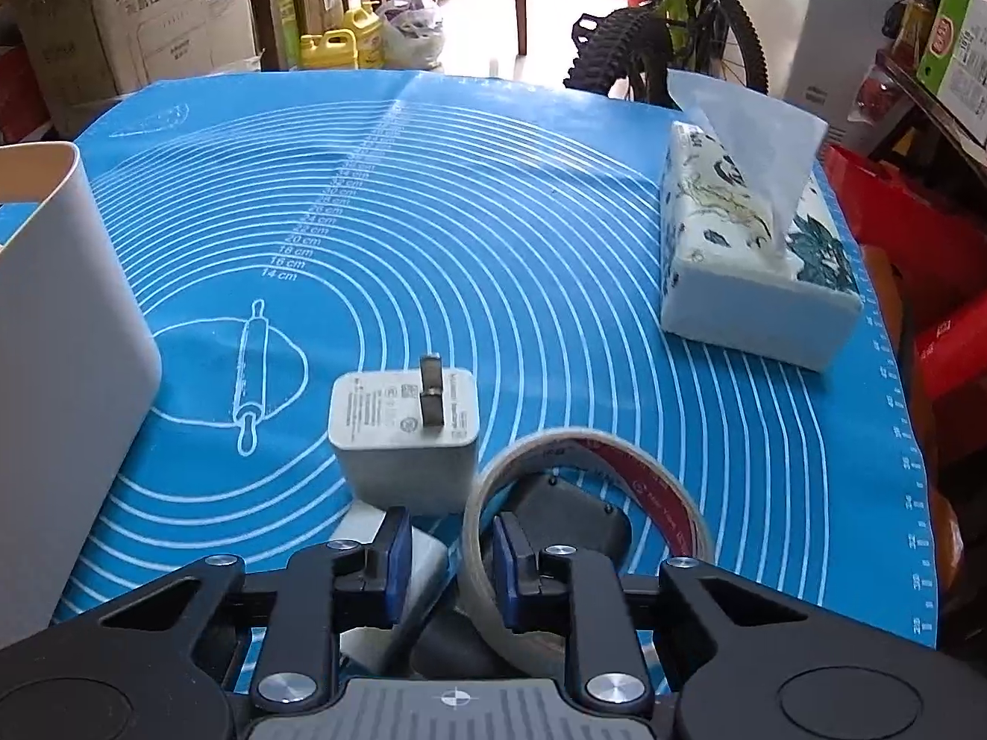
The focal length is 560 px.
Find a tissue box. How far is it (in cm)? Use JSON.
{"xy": [750, 263], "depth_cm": 20.7}
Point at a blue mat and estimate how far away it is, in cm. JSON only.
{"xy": [496, 248], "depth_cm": 28.9}
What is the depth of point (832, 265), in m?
0.202
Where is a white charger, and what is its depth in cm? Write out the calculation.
Position in the image: (399, 442)
Edges: (328, 436), (477, 436)
Size in pixels = 477 − 328 = 149 px
Physical size ≈ 4.5 cm
Distance from the camera = focal length × physical size / size in pixels = 560 × 4.5 / 149 = 16.9 cm
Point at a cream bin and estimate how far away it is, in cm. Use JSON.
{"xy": [4, 338], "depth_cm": 12.8}
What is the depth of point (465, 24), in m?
1.794
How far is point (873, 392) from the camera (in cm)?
23.0
